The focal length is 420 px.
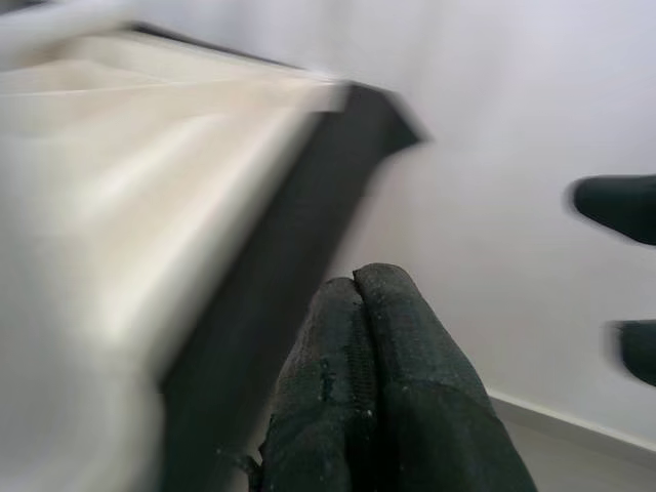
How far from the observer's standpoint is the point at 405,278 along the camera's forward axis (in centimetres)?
8.6

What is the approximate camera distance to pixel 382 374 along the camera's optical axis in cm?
6.3

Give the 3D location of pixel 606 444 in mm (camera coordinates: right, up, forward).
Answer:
(579, -421, 877)

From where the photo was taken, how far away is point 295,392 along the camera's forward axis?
63mm

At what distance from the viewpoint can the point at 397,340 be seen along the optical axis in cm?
6.6

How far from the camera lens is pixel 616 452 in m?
0.880

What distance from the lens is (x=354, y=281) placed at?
3.58 inches

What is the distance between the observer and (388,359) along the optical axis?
6.4 cm

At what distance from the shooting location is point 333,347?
67 mm

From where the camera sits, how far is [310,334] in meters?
0.073
